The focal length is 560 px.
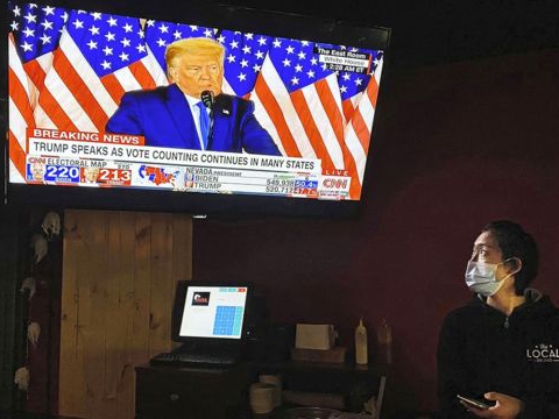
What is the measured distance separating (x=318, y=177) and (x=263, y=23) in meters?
0.82

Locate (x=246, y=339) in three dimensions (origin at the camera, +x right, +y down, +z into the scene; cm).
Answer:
(-17, 65, 284)

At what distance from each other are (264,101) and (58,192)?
109 cm

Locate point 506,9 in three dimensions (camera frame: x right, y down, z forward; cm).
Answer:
(114, -100, 283)

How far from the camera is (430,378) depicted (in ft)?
10.1

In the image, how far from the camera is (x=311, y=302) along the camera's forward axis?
335 cm

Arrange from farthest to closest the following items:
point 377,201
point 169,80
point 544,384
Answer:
point 377,201 > point 169,80 > point 544,384

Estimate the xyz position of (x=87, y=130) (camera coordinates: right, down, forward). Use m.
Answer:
(-0.90, -0.37, 2.65)

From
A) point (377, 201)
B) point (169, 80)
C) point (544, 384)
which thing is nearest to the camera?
point (544, 384)

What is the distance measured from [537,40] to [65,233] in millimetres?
2755

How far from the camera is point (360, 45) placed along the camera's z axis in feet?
9.50

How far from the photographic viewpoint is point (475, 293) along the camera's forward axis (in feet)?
8.33

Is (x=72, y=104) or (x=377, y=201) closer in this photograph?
(x=72, y=104)

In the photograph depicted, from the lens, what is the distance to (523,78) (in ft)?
10.0

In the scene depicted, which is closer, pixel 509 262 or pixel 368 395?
pixel 509 262

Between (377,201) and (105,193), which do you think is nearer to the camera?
(105,193)

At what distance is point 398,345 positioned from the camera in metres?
3.18

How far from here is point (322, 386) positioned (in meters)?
3.14

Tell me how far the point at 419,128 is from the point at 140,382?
6.71ft

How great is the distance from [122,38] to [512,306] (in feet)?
7.09

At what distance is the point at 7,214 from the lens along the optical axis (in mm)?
4416

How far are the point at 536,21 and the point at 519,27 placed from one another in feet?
0.27

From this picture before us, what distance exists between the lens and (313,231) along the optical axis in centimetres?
339
